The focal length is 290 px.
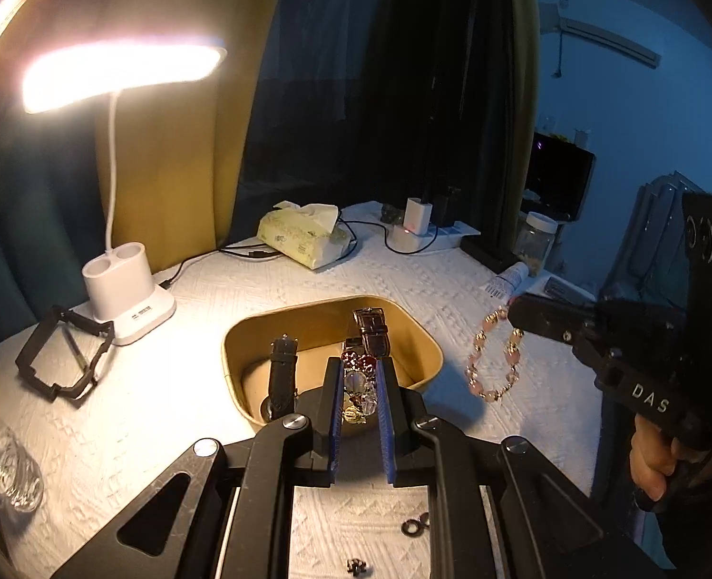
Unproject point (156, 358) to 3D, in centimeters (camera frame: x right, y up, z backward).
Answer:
(-20.2, -7.0, -24.0)

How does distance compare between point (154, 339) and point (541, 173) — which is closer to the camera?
point (154, 339)

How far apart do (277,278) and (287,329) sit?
151 millimetres

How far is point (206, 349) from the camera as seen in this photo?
266 mm

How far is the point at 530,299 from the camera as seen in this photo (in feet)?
0.474

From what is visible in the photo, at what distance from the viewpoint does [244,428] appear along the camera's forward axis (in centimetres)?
20.3

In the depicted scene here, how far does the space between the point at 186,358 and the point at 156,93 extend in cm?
30.4

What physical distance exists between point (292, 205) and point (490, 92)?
862mm

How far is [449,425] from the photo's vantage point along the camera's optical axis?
0.076 meters

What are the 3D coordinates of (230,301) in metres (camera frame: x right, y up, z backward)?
(-0.155, -0.015, -0.339)

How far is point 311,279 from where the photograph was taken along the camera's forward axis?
1.317ft

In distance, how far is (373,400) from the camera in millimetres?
129

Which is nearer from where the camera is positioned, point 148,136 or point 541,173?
point 148,136

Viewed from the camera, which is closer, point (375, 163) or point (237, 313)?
point (237, 313)

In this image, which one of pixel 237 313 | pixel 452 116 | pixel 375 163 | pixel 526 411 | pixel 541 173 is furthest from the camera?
pixel 541 173

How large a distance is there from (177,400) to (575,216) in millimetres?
1931

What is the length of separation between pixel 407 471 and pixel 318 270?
1.221 feet

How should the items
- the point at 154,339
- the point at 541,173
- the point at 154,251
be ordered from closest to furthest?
the point at 154,339
the point at 154,251
the point at 541,173

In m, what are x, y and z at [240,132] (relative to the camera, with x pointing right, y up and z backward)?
(-0.166, 0.224, -0.352)

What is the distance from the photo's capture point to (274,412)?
15.8 centimetres

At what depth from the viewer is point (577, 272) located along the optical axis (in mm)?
1597

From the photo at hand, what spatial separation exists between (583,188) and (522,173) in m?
0.890

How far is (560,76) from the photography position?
1.185m
